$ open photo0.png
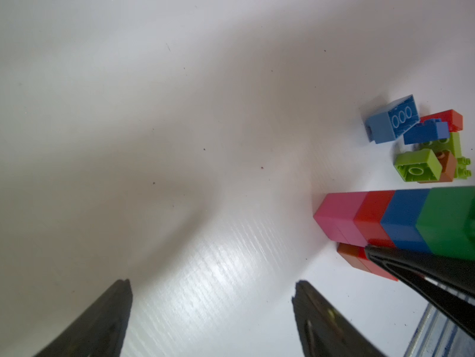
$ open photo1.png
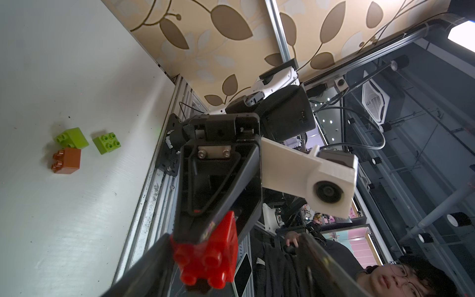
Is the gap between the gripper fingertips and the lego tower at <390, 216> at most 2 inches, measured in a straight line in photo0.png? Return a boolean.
False

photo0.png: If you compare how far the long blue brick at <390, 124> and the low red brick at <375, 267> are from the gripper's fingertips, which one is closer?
low red brick

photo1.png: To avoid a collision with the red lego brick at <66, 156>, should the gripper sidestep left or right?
right

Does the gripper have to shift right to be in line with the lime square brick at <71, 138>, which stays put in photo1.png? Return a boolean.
False

